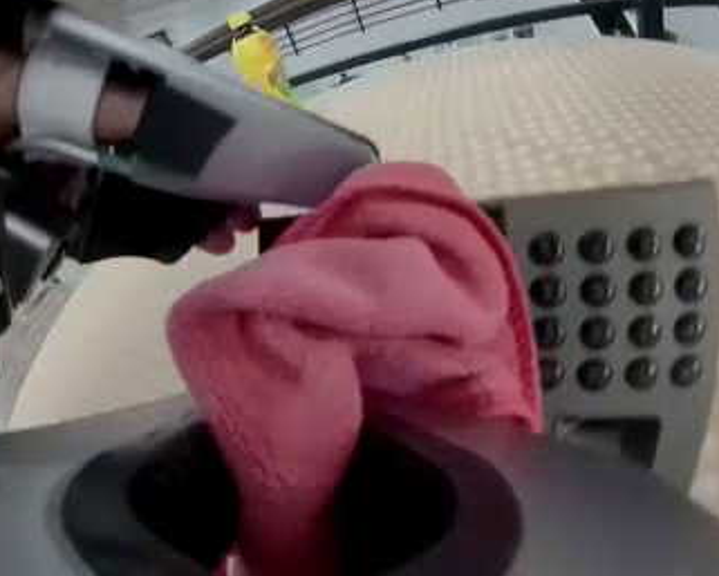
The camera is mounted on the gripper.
Input: For this image, is the camera closer to the spot at x=585, y=97 or not, when compared with the spot at x=587, y=30?
Output: yes
Input: Is it the bunched pink cloth seen at x=355, y=319 or the spot at x=431, y=25 that's closer to the camera? Reply in plain English.
Output: Of the bunched pink cloth seen at x=355, y=319 and the spot at x=431, y=25, the one in front from the camera's view is the bunched pink cloth seen at x=355, y=319.
Input: Give the depth of the spot at x=258, y=79 relative to the camera. Use inches. Reply in plain English.
Output: The distance between the camera and the spot at x=258, y=79 comes out to 17.1 inches.
